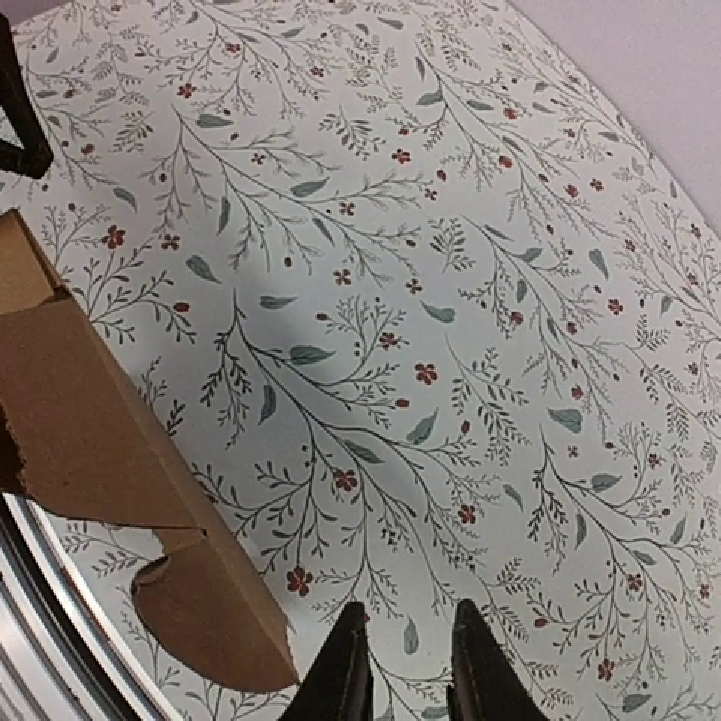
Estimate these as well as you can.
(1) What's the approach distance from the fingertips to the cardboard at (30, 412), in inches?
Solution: ~1.0 inches
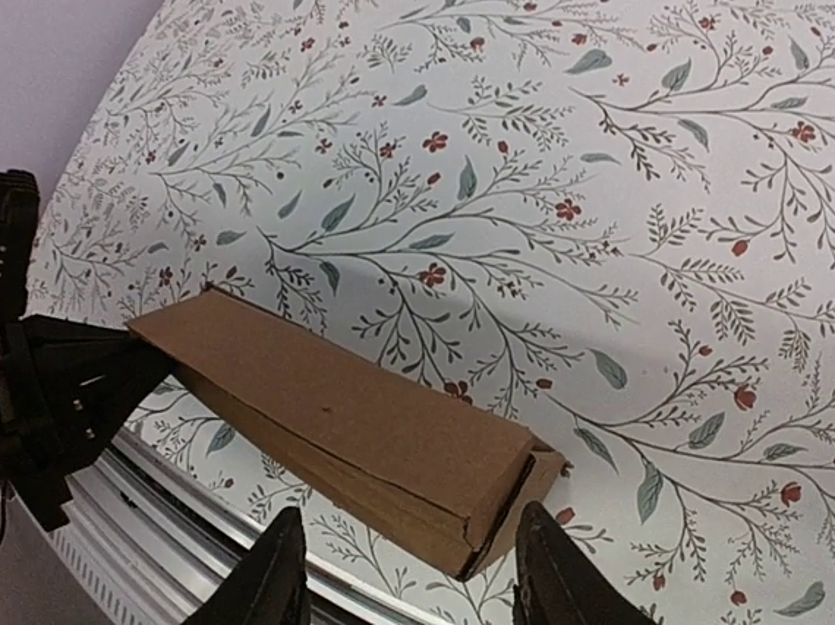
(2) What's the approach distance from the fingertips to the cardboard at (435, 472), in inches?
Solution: ~1.6 inches
